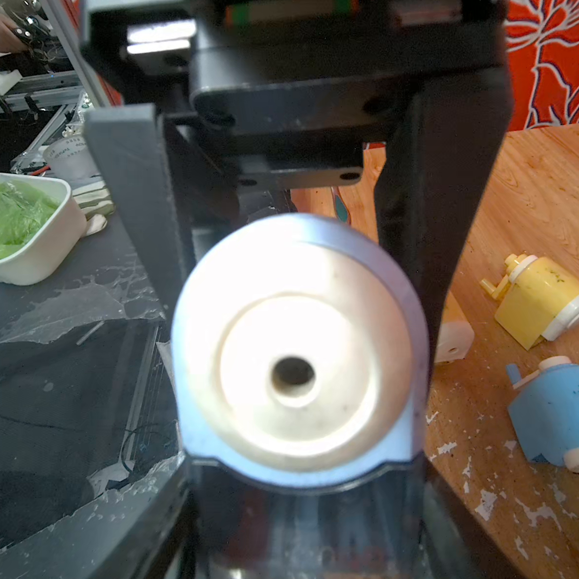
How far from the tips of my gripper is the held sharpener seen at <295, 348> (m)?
About 0.053m
